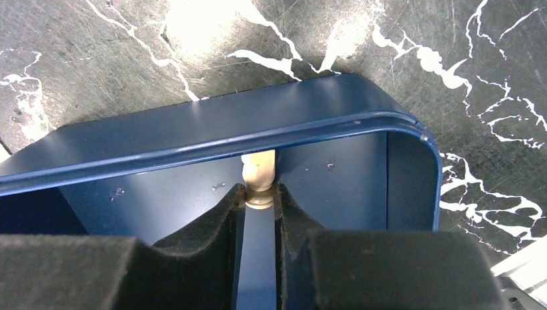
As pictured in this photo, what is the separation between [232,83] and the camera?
0.448 feet

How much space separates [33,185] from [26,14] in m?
0.081

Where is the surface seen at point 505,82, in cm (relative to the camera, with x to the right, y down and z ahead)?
(11.1, -3.5, 13.6)

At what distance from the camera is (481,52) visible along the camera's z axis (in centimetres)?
13.0

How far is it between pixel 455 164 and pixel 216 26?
0.144 metres

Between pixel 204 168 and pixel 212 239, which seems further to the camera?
pixel 204 168

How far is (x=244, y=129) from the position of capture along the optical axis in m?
0.095

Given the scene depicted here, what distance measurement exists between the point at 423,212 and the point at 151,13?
0.453ft

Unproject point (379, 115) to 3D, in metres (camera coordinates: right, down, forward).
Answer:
(0.032, -0.012, 0.088)

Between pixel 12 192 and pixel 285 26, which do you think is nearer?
pixel 12 192

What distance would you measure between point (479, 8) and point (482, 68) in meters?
0.027

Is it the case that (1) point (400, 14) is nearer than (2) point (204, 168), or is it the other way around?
(1) point (400, 14)

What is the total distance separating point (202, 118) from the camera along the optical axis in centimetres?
11.5

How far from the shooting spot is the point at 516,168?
0.522ft

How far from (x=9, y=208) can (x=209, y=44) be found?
118mm

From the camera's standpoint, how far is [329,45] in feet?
0.422

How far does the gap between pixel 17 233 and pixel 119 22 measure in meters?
0.107

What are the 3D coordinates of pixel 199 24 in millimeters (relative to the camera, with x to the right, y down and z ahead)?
(-32, -57, 125)

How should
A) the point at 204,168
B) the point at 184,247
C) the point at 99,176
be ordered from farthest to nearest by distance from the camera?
the point at 204,168 → the point at 99,176 → the point at 184,247

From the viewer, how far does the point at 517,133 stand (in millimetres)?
149

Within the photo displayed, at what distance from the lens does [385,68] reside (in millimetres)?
133

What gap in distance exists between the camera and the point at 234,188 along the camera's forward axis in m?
0.136

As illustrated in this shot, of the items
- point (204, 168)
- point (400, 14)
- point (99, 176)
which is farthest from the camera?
point (204, 168)
